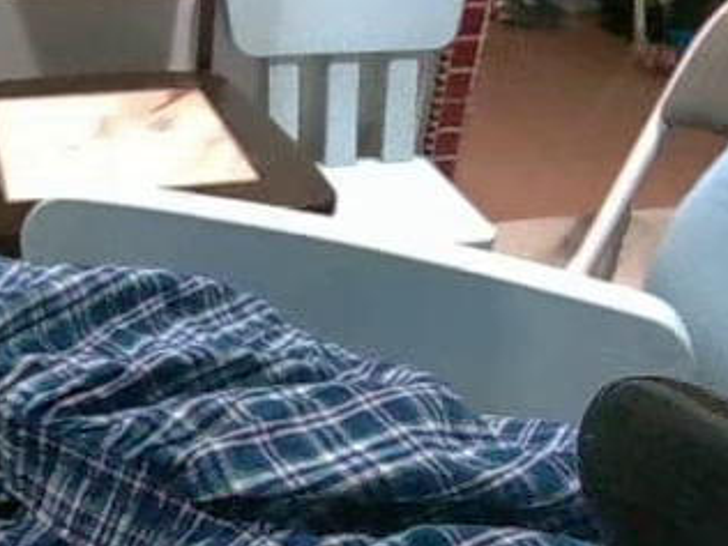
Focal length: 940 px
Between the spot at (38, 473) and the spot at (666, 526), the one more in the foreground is the spot at (666, 526).
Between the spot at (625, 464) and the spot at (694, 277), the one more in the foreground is the spot at (625, 464).
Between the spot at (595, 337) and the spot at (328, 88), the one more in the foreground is the spot at (595, 337).
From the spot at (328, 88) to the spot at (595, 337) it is 0.95 metres.
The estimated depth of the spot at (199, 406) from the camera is 0.28 metres.
